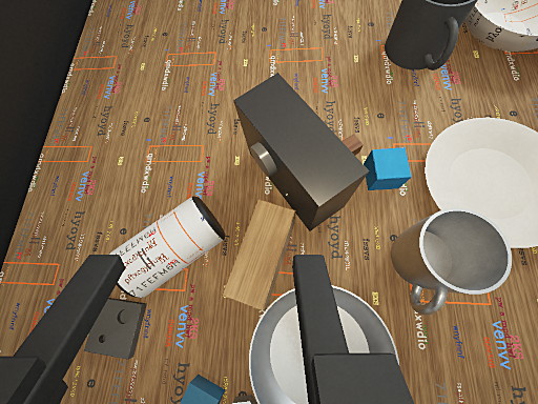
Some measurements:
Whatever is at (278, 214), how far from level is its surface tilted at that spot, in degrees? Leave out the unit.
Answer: 0
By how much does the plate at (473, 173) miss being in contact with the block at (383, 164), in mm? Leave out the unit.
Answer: 27
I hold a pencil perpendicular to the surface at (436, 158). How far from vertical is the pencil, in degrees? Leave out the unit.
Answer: 24
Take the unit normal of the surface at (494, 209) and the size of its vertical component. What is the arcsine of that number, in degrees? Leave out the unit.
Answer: 90
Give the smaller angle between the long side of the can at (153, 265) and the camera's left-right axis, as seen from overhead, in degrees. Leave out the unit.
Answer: 36
